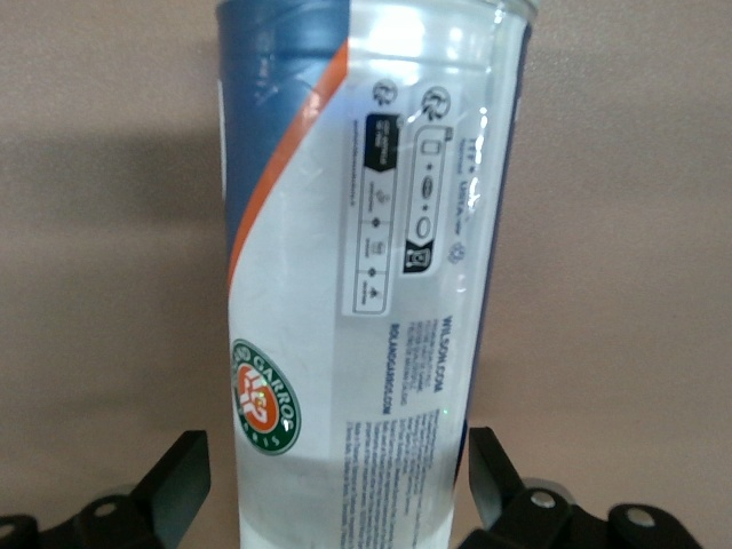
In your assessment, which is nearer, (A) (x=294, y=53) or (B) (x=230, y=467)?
(A) (x=294, y=53)

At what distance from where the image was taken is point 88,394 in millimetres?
177

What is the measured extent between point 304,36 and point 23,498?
228 millimetres

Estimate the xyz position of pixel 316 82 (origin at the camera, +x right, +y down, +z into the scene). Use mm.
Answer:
(-9, -35, 79)

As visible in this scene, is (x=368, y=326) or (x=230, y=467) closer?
(x=368, y=326)

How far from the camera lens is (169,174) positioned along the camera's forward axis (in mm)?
150

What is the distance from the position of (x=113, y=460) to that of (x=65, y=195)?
0.371 feet

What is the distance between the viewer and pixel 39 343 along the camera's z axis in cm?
16.9

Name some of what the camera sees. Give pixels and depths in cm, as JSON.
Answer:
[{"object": "can", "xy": [373, 275], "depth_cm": 8.9}]

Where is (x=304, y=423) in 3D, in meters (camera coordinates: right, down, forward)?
(-0.015, 0.034, 0.102)

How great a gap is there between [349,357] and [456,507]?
0.483ft

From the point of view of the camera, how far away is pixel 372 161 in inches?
3.23

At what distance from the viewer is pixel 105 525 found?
9.8cm

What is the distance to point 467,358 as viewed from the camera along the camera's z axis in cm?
10.7

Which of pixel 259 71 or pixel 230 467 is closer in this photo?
pixel 259 71

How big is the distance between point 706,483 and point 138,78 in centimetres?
28.8

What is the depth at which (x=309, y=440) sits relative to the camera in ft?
0.34

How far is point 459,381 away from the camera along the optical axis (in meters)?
0.11
